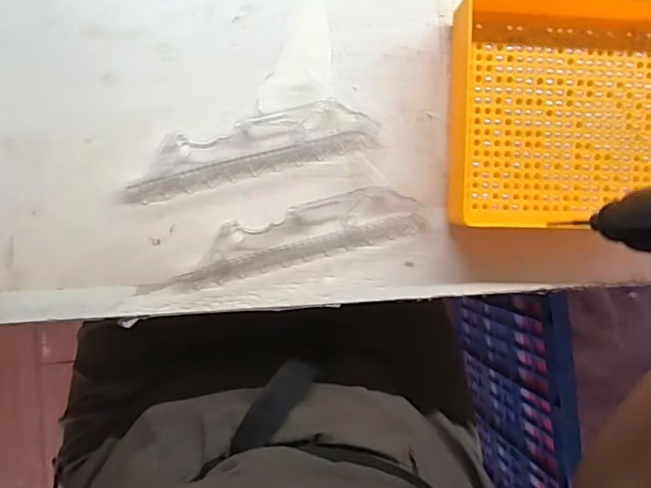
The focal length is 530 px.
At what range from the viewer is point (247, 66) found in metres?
0.346

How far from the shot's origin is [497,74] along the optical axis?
0.357m

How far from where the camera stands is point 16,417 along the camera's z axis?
998mm

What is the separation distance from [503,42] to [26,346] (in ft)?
3.356

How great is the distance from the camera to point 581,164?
366 mm

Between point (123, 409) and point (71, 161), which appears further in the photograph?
point (123, 409)

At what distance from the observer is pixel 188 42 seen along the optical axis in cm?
34.0

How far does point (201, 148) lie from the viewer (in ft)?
1.122

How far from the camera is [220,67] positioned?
34.3cm

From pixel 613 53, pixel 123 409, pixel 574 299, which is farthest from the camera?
pixel 574 299

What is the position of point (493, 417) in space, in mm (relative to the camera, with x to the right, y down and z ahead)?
(311, 323, 1005)

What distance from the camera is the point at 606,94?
14.43 inches

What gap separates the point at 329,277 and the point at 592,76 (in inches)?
8.78

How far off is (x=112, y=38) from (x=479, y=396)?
944 millimetres

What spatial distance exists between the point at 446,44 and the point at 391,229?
0.428ft

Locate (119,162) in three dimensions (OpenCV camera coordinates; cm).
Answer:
(-13.3, -5.2, 33.4)

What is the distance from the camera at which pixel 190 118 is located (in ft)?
1.117

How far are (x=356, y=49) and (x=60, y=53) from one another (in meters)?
0.191

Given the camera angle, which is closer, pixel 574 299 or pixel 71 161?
pixel 71 161

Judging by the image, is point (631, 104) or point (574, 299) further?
point (574, 299)

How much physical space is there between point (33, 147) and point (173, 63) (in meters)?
0.105

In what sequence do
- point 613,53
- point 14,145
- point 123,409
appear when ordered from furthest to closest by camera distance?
1. point 123,409
2. point 613,53
3. point 14,145

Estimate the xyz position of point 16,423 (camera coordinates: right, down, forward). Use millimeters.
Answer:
(-598, 348, 997)
